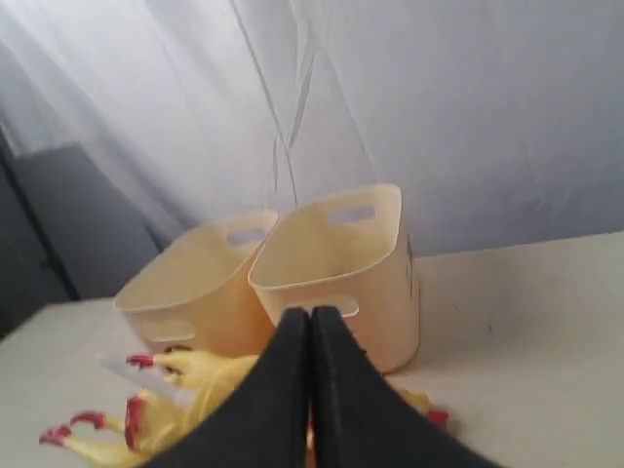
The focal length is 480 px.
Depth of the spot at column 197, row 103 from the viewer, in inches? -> Roughly 37.0 inches.
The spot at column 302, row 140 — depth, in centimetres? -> Roughly 88.6 centimetres from the viewpoint.
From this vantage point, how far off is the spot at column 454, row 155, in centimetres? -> It's about 79.6 centimetres away.
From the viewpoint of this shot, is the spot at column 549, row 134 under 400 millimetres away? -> No.
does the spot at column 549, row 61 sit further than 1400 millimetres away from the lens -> No.
